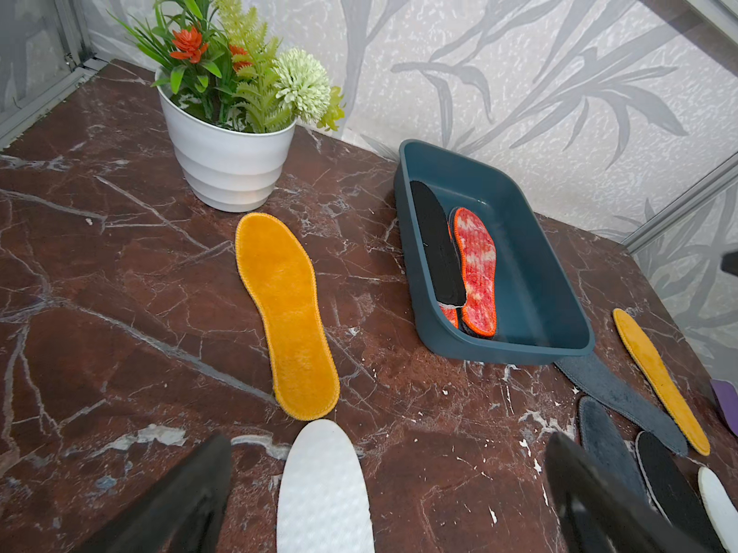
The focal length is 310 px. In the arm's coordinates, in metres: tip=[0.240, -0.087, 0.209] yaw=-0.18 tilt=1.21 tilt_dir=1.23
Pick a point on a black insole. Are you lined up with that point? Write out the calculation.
Black insole: pixel (441, 254)
Where the gripper would land, going straight down: (288, 514)
Error right in the picture ≈ 0.148 m
Error up in the picture ≈ 0.282 m
Picture right, in the arm's axes = (cos(yaw), sin(yaw)) = (cos(-0.18), sin(-0.18)) = (0.984, -0.179)
Picture up, in the arm's axes = (-sin(yaw), cos(yaw)) = (0.179, 0.984)
Move = error right × picture right + error up × picture up = 0.148 × (0.984, -0.179) + 0.282 × (0.179, 0.984) = (0.196, 0.251) m
New position = tip + move = (0.240, -0.087) + (0.196, 0.251) = (0.436, 0.164) m
Distance to move = √(0.196² + 0.251²) = 0.318 m
Lined up (within 0.02 m)? 0.318 ≥ 0.02, so no
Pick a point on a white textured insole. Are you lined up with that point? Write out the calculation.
White textured insole: pixel (324, 523)
Where the gripper would land, going straight down: (288, 514)
Error right in the picture ≈ 0.028 m
Error up in the picture ≈ -0.004 m
Picture right, in the arm's axes = (cos(yaw), sin(yaw)) = (cos(-0.18), sin(-0.18)) = (0.984, -0.179)
Picture up, in the arm's axes = (-sin(yaw), cos(yaw)) = (0.179, 0.984)
Move = error right × picture right + error up × picture up = 0.028 × (0.984, -0.179) + (-0.004) × (0.179, 0.984) = (0.027, -0.009) m
New position = tip + move = (0.240, -0.087) + (0.027, -0.009) = (0.267, -0.096) m
Distance to move = √(0.027² + (-0.009)²) = 0.028 m
Lined up (within 0.02 m)? 0.028 ≥ 0.02, so no
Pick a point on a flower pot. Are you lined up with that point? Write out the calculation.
Flower pot: pixel (232, 164)
Where the gripper would land, going straight down: (288, 514)
Error right in the picture ≈ -0.121 m
Error up in the picture ≈ 0.257 m
Picture right, in the arm's axes = (cos(yaw), sin(yaw)) = (cos(-0.18), sin(-0.18)) = (0.984, -0.179)
Picture up, in the arm's axes = (-sin(yaw), cos(yaw)) = (0.179, 0.984)
Move = error right × picture right + error up × picture up = -0.121 × (0.984, -0.179) + 0.257 × (0.179, 0.984) = (-0.073, 0.275) m
New position = tip + move = (0.240, -0.087) + (-0.073, 0.275) = (0.167, 0.188) m
Distance to move = √((-0.073)² + 0.275²) = 0.285 m
Lined up (within 0.02 m)? 0.285 ≥ 0.02, so no
